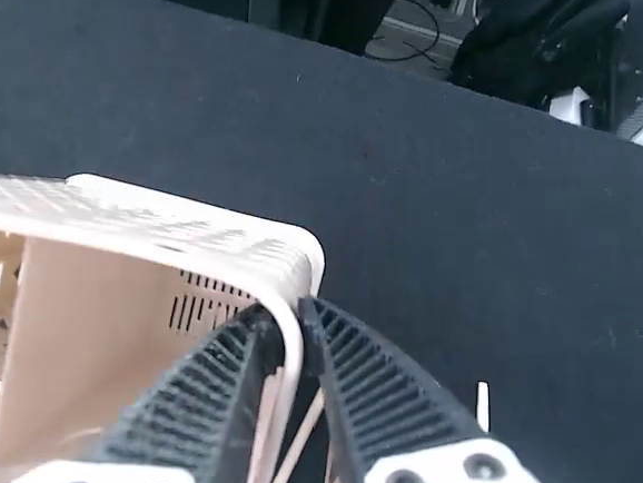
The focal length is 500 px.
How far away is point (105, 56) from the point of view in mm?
358

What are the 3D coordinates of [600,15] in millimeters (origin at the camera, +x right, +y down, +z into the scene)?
(460, -374, 829)

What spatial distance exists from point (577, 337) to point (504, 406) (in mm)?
64

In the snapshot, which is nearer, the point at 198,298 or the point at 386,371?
the point at 386,371

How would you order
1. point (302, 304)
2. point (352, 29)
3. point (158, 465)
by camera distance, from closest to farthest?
point (158, 465)
point (302, 304)
point (352, 29)

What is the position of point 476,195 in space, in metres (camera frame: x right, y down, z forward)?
(0.103, -0.031, 0.334)

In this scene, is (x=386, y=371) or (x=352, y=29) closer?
(x=386, y=371)

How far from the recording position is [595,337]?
297 millimetres

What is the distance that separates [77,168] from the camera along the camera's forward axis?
313mm

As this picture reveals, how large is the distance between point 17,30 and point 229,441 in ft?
1.269

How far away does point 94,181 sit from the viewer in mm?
303

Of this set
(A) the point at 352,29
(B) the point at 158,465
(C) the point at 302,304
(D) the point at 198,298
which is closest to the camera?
(B) the point at 158,465

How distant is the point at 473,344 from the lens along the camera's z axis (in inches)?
11.35

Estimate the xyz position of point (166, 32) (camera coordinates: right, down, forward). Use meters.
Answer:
(-0.115, -0.154, 0.375)

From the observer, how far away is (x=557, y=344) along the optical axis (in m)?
0.293

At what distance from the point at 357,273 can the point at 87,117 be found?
0.203 m

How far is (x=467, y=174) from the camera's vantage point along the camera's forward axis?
34.1 cm

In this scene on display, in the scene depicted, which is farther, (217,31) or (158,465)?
(217,31)

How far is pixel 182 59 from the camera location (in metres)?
0.364

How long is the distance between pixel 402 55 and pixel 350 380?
122.3cm

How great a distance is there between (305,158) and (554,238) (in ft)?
0.556

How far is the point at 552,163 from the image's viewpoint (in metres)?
0.352

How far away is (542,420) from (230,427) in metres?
0.236
